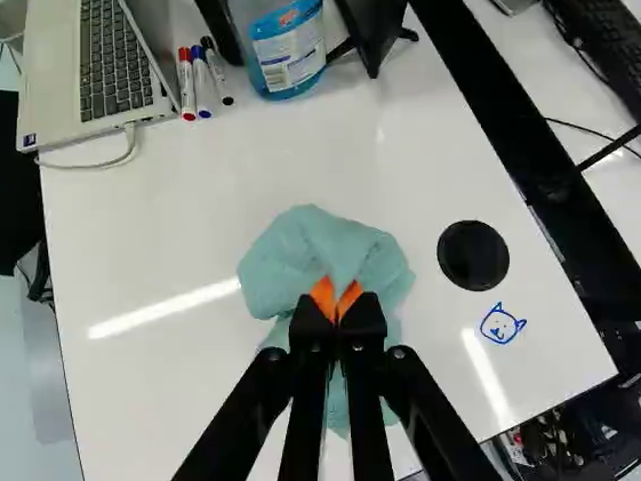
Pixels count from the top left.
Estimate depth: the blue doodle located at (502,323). 309 mm.
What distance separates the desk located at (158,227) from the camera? About 365 mm.
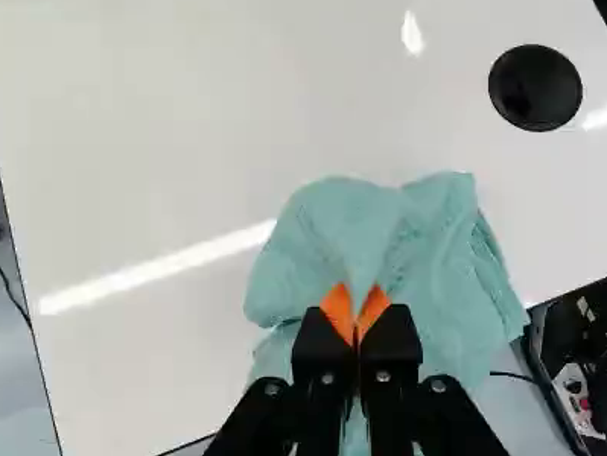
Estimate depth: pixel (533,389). 947 mm.
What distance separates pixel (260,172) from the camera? About 345 mm.
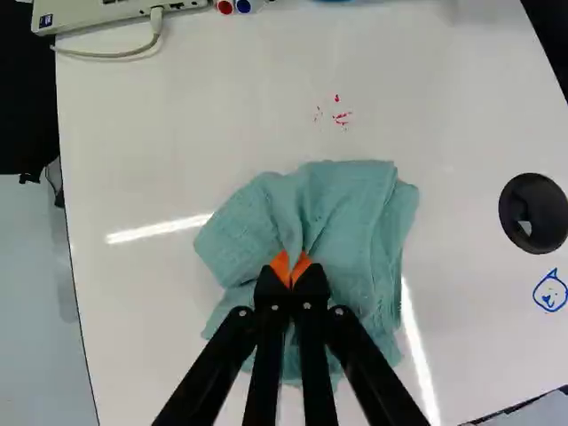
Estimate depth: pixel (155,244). 223 mm.
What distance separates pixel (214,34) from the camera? About 251 mm.
